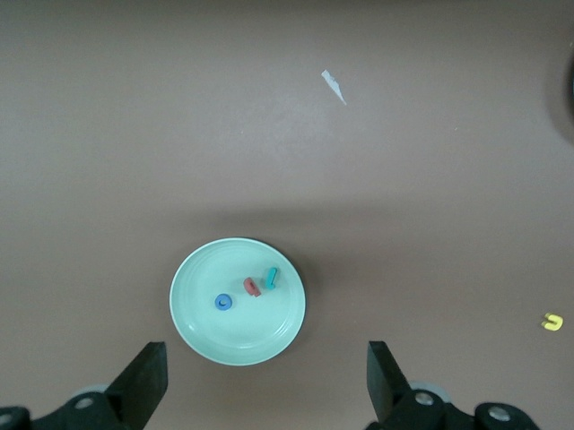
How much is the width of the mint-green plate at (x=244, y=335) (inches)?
Maybe 7.7 in.
